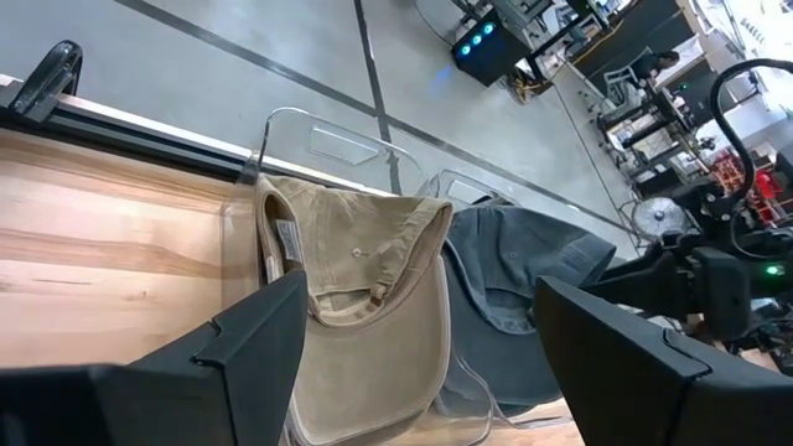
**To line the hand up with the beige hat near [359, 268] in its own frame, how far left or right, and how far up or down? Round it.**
5 cm to the left, 12 cm down

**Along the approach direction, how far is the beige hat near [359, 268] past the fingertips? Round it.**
approximately 26 cm

